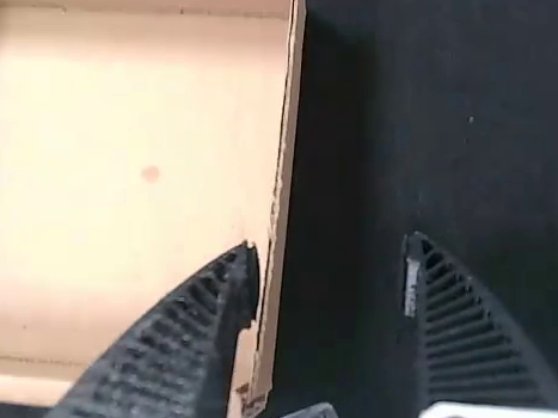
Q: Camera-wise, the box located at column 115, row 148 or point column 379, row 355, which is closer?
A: Point column 379, row 355.
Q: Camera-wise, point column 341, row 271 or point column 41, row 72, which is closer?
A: Point column 341, row 271.
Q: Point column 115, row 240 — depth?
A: 7.7 in.
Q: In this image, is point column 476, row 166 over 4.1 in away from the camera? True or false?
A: True.
